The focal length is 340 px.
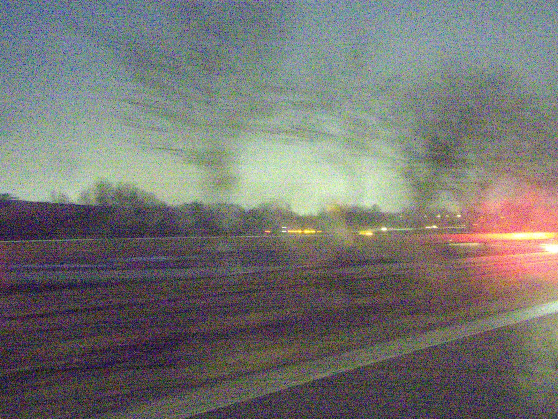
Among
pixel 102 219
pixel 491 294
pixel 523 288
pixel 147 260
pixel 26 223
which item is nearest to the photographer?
pixel 147 260

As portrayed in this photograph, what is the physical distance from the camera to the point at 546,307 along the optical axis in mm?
5876

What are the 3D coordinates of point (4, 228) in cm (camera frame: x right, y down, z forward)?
(-4247, 282, 5061)

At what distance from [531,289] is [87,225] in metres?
62.9

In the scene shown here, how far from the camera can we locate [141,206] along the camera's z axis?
5303 cm

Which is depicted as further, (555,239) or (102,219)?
(102,219)

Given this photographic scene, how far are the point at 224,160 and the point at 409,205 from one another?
943cm

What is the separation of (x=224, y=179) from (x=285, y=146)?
166cm

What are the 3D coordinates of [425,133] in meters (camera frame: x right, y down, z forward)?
(6.07, -3.02, 14.68)

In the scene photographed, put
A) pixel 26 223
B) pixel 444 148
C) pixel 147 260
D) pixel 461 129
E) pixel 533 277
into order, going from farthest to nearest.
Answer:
1. pixel 26 223
2. pixel 444 148
3. pixel 461 129
4. pixel 533 277
5. pixel 147 260

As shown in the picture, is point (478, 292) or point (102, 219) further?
point (102, 219)

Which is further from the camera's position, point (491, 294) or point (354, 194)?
point (354, 194)

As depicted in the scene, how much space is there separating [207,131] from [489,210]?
49.7ft

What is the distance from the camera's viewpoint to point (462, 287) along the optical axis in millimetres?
6877

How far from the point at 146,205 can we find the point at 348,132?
48.5 metres

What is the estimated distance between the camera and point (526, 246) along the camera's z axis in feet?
28.0

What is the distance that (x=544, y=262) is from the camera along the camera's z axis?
7983 millimetres

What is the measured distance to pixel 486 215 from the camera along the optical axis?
18080 millimetres

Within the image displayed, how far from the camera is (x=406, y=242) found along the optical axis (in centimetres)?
573

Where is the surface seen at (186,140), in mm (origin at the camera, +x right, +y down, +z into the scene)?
(-2521, -1802, 9178)

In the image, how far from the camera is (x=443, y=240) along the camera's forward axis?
248 inches

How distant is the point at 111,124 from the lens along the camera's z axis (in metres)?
6.54

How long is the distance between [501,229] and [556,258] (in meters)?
1.98
